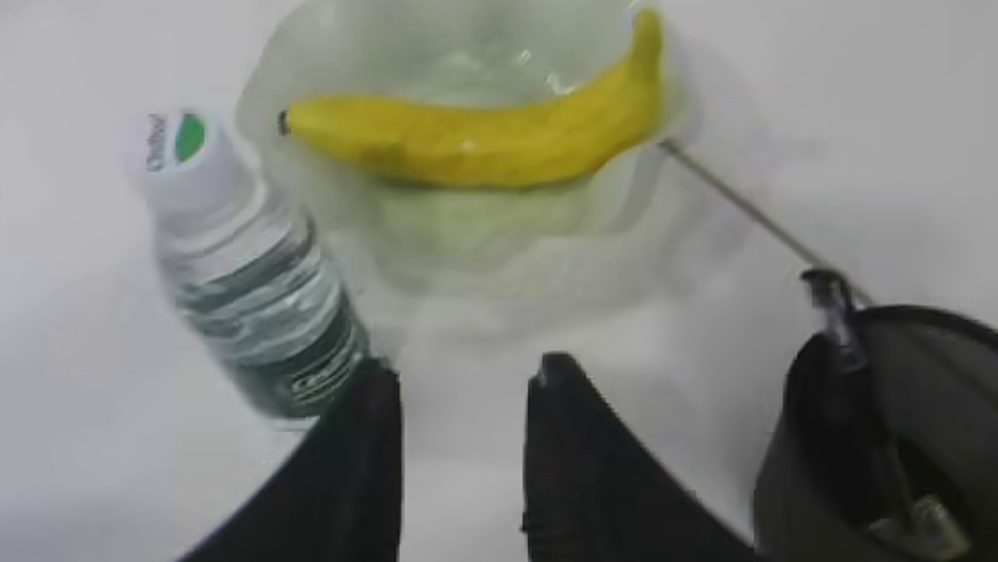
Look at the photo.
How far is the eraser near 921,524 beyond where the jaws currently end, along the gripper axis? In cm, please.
approx. 14.3 centimetres
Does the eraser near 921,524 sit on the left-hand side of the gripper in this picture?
no
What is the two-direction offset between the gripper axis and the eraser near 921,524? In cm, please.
right 17.0 centimetres; down 17.1 centimetres
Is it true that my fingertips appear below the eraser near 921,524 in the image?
no
